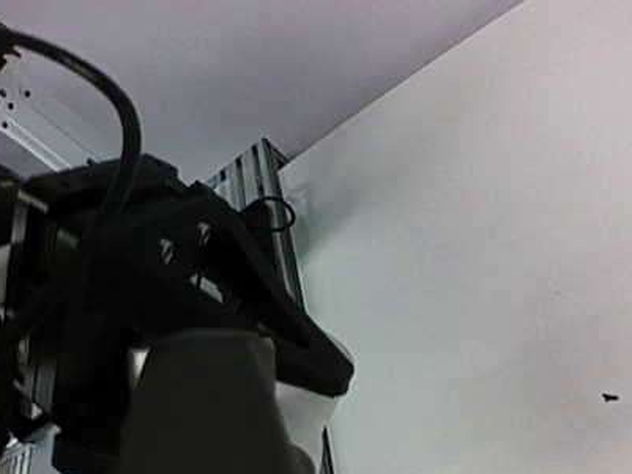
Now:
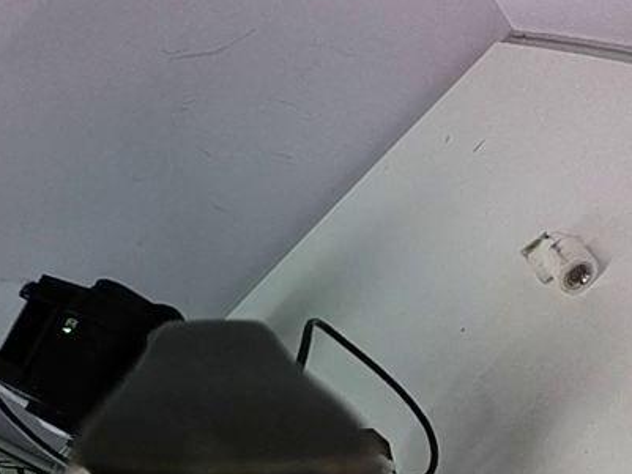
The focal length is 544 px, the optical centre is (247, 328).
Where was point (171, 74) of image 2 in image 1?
out of view
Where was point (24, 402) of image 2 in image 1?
moved
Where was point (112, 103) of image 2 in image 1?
out of view
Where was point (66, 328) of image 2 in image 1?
moved
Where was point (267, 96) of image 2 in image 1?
out of view
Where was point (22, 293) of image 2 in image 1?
moved
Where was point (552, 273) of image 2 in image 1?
out of view
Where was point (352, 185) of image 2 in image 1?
out of view
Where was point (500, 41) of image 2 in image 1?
out of view
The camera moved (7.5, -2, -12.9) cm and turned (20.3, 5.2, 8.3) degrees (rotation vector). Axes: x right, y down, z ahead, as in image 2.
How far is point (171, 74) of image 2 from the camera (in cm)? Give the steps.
Same point in image 1: out of view, so can't triangulate
Depth ≈ 63.8 cm
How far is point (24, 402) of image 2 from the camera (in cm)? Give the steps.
Same point in image 1: it moved, so can't triangulate
Depth ≈ 27.6 cm
